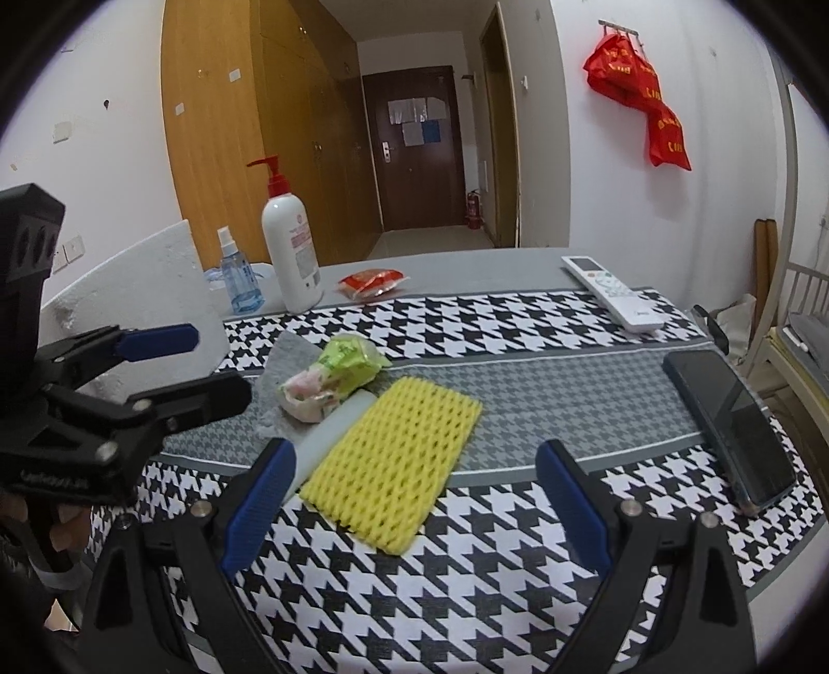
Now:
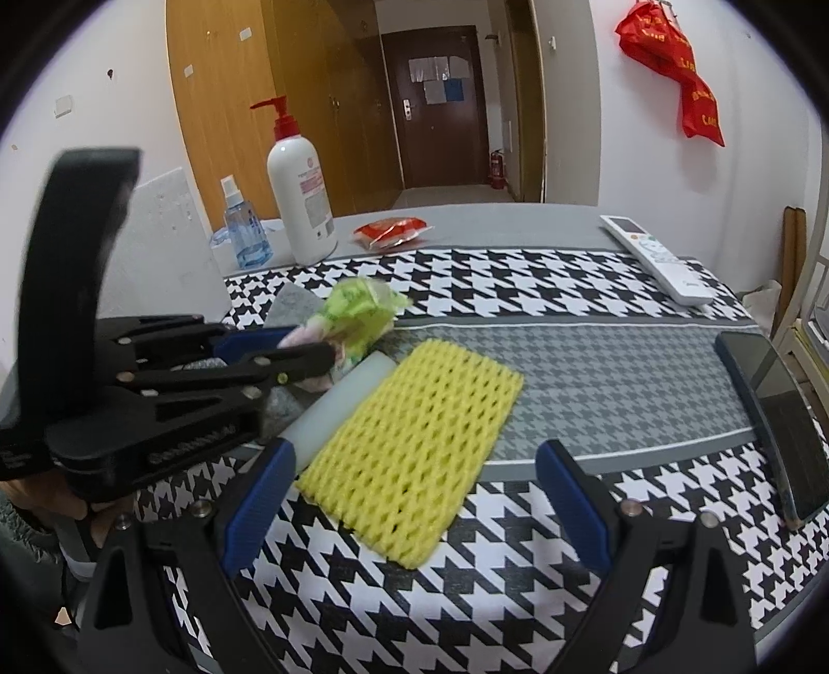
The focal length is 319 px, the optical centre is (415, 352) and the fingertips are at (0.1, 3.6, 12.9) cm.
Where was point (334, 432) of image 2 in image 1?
[329, 451]
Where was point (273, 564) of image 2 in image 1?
[281, 562]
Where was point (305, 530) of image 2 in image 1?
[308, 532]
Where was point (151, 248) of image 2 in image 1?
[161, 292]
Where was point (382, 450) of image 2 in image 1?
[368, 464]
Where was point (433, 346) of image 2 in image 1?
[407, 382]
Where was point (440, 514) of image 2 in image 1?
[416, 510]
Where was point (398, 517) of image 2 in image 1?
[384, 514]
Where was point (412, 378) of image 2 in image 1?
[391, 408]
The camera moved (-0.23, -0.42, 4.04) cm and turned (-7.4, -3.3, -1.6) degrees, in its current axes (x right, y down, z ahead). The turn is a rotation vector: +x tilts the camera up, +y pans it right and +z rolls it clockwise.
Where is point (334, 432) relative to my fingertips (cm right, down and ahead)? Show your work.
In image 1: (329, 451)
Lens distortion: too large to triangulate
Depth by eye ≈ 15.4 cm
Right of the camera ≈ -4.1 cm
Down from the camera ≈ 4.0 cm
From the fingertips = (right, down, depth) − fingertips = (-4.1, 4.0, 15.4) − (0.1, 3.6, 12.9) = (-4.2, 0.4, 2.5) cm
Between the fingers? no
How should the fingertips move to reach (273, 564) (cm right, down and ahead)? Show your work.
In image 1: (281, 562)
Lens distortion: large, but it has little effect on this depth
With the camera's turn undone = (281, 562) rotated by (7.4, 3.3, 1.6) degrees = (306, 500)
Disparity in y = 500 − 564 = -64 px
Pixels from centre = 500 − 352 = 148 px
Depth = (focal length × move down − pixels from centre × move ahead) / disparity = (319 × (-0.42) − 148 × 4.04) / (-64) = (-133.98 − 597.92) / (-64) = -731.9 / (-64) = 11.4 cm
Right of the camera ≈ -6.7 cm
Down from the camera ≈ 10.0 cm
From the fingertips = (right, down, depth) − fingertips = (-6.7, 10.0, 11.4) − (0.1, 3.6, 12.9) = (-6.8, 6.4, -1.5) cm
Between the fingers? no
